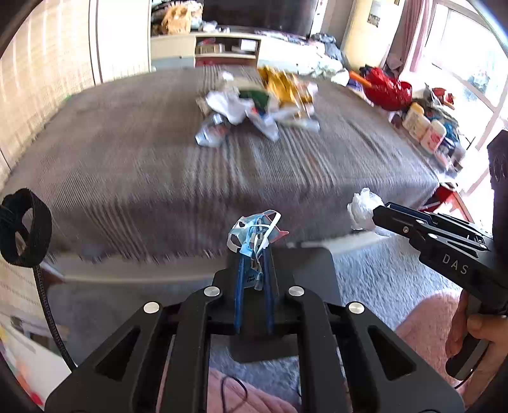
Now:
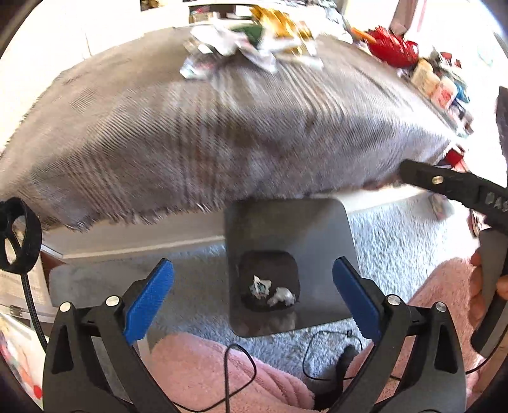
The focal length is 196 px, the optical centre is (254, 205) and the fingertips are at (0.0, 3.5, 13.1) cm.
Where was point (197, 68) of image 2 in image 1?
[209, 133]
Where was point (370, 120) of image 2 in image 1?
[356, 186]
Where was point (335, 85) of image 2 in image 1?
[328, 151]
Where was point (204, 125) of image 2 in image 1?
[217, 198]
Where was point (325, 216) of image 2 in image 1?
[313, 262]
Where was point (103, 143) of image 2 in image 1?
[129, 202]
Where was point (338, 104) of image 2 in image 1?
[329, 174]
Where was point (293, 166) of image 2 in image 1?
[288, 224]
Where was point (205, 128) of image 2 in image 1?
[218, 200]
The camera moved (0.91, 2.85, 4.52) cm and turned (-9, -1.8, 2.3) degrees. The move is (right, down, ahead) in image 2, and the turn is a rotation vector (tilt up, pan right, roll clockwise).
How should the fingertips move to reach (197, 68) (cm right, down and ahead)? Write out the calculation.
Match in image 1: (209, 133)
Lens distortion: too large to triangulate
Estimated depth ≈ 16.8 cm
Right of the camera ≈ -6.2 cm
Down from the camera ≈ -14.8 cm
From the fingertips = (right, down, depth) - fingertips = (-6.2, -14.8, 16.8) - (0.0, 3.5, 13.1) = (-6.2, -18.3, 3.7) cm
Between the fingers? no
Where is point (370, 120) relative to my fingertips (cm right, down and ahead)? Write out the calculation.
Match in image 1: (356, 186)
Lens distortion: too large to triangulate
Estimated depth ≈ 17.8 cm
Right of the camera ≈ 13.0 cm
Down from the camera ≈ -9.5 cm
From the fingertips = (right, down, depth) - fingertips = (13.0, -9.5, 17.8) - (0.0, 3.5, 13.1) = (13.0, -13.0, 4.7) cm
Between the fingers? no
